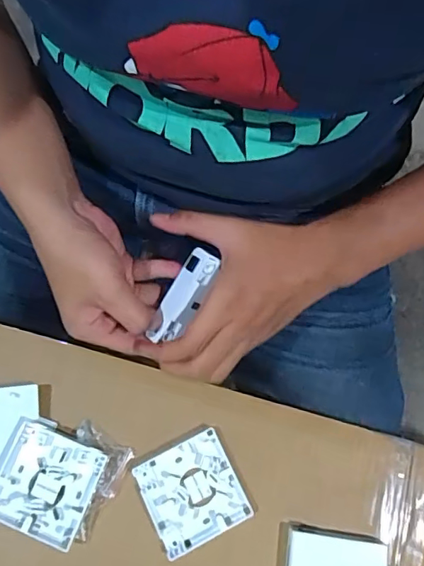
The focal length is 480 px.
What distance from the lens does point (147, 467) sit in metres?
0.460

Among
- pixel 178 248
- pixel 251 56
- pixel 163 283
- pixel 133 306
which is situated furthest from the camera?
pixel 178 248

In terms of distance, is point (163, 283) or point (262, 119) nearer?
point (262, 119)

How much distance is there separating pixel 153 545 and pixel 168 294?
32.3cm

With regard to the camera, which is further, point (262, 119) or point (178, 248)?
point (178, 248)

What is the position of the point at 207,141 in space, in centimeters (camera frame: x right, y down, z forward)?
(-0.4, -10.0, 33.9)

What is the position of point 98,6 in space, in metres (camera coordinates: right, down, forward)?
(-0.062, -0.151, 0.260)

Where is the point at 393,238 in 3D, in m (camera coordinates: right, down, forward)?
(0.144, -0.035, 0.384)

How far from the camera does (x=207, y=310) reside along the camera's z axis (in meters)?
0.364

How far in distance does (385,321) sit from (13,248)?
40.6 centimetres

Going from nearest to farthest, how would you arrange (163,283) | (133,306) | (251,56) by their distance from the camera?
(251,56), (133,306), (163,283)

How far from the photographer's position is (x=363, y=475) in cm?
47.5

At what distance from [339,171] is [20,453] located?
385 mm

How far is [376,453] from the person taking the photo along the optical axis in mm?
479

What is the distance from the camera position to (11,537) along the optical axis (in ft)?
1.649

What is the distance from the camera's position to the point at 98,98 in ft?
1.106

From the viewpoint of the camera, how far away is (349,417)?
50.4cm

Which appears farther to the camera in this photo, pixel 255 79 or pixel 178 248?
pixel 178 248

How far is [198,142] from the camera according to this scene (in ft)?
1.116

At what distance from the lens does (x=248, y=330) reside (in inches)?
14.95

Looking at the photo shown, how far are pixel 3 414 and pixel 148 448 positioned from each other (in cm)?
14.4

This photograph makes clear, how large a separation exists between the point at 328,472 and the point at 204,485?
0.122 m

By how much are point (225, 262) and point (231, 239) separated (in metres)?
0.019
